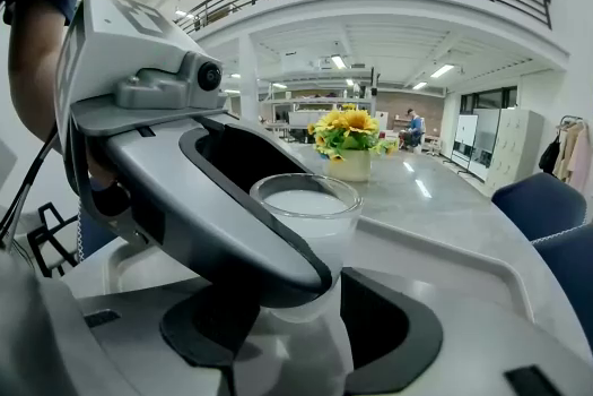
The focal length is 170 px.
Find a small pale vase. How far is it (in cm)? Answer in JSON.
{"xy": [355, 169], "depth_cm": 39.5}
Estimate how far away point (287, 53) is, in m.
2.179
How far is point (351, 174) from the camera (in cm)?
40.2
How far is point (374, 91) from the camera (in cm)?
205.6
